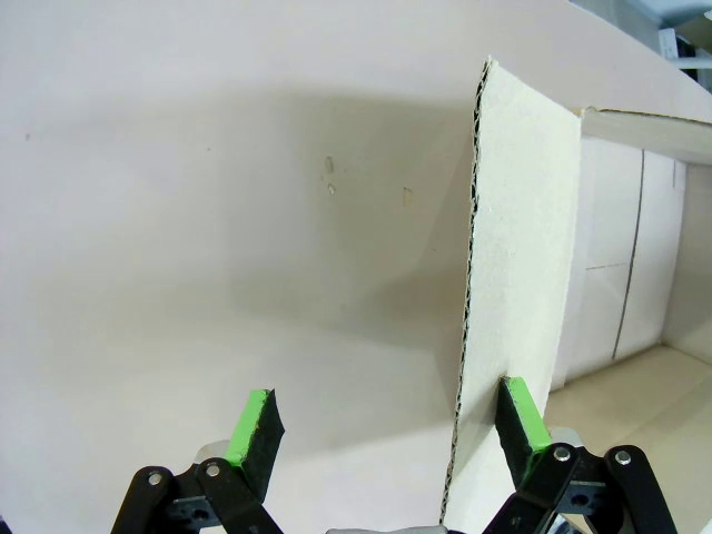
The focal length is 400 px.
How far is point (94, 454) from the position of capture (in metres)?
0.230

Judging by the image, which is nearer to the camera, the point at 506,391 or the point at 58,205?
the point at 506,391

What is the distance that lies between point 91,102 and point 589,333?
0.460 meters

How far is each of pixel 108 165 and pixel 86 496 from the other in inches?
9.93

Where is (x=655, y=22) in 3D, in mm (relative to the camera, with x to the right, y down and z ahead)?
(1408, -1274, 1249)

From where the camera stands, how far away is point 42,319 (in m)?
0.196

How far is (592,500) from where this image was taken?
0.283 ft

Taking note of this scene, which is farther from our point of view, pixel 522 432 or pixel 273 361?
pixel 273 361

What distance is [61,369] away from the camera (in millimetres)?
208

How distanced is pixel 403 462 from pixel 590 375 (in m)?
0.230

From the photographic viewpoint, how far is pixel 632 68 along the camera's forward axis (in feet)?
1.016

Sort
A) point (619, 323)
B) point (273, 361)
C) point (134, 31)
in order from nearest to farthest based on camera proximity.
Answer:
1. point (134, 31)
2. point (273, 361)
3. point (619, 323)

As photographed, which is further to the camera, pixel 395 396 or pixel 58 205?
pixel 395 396

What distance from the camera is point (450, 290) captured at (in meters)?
0.296

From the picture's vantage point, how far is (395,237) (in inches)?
10.52

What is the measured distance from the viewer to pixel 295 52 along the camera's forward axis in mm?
210

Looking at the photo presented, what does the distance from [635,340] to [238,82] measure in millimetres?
493

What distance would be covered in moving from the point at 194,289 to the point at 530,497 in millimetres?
212

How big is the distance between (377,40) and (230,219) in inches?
5.77

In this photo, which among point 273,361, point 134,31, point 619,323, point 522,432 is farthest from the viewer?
point 619,323

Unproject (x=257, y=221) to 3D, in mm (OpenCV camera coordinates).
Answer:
(-64, -39, 232)

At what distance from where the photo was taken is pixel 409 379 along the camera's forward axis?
30.6 cm

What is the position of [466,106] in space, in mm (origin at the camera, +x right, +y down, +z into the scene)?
(72, -128, 259)
